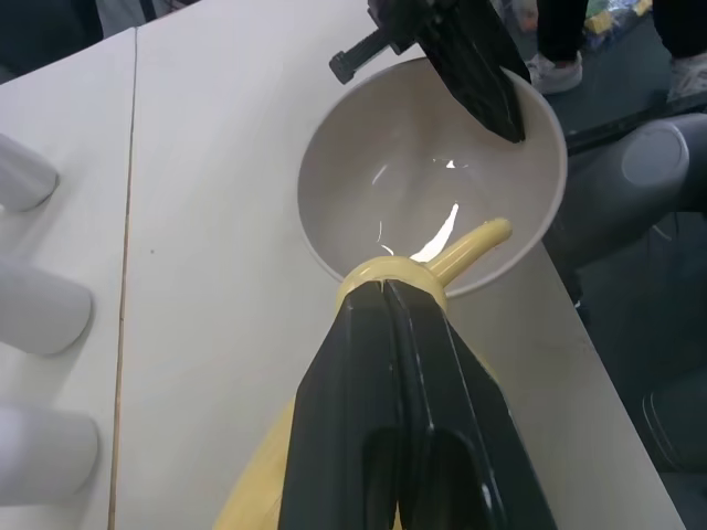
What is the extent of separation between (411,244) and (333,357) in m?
0.170

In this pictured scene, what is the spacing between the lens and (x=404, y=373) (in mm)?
63

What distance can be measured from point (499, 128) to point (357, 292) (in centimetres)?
16.9

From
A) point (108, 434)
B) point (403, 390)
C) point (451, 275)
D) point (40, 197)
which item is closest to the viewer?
point (403, 390)

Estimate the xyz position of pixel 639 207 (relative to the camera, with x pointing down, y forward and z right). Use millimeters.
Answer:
(-57, 409, 270)

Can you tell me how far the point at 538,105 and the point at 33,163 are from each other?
556mm

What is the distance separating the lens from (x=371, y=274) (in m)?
0.107

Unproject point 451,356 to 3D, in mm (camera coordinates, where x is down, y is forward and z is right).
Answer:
(13, 66, 15)

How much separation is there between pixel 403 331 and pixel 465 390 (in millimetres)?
13

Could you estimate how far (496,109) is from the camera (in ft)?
0.699

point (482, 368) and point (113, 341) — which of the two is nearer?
point (482, 368)

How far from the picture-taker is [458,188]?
0.235m

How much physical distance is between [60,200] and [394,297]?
584mm

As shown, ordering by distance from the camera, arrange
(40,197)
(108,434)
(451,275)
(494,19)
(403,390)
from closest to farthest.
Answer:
(403,390), (451,275), (494,19), (108,434), (40,197)

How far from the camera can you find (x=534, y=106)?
0.206 m

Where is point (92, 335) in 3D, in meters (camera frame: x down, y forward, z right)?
(0.065, 0.407, -0.246)

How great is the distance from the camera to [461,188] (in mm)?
234

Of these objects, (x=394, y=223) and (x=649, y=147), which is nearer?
(x=394, y=223)

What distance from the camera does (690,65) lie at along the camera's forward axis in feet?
3.054

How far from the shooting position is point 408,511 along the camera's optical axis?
61mm

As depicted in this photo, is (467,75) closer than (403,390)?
No

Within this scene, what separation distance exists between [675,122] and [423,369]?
0.462 meters

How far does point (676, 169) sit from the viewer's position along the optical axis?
0.385 meters
